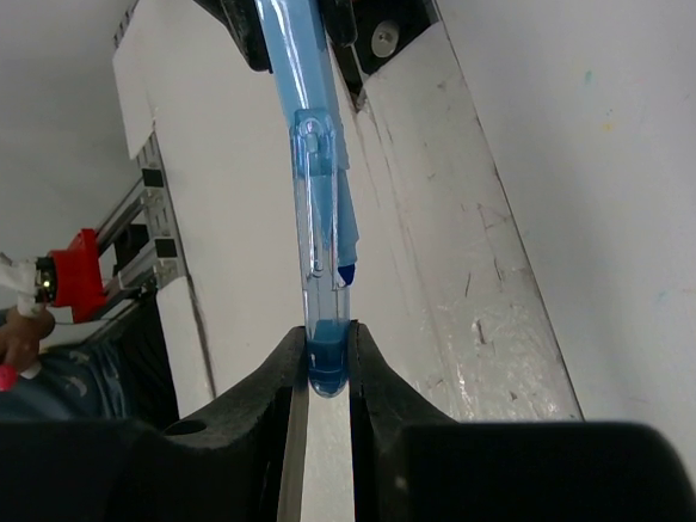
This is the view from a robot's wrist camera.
The camera depth at the point at column 410, row 261 is thirty-nine centimetres.
The camera depth at the point at column 205, row 286 is sixty-four centimetres.
The camera depth at the point at column 74, row 347 is one hundred centimetres.
The camera depth at the point at column 443, row 204 is thirty-six centimetres.
The camera depth at the point at column 566, row 247 is thirty centimetres.
The camera depth at the point at column 559, row 34 is thirty centimetres.
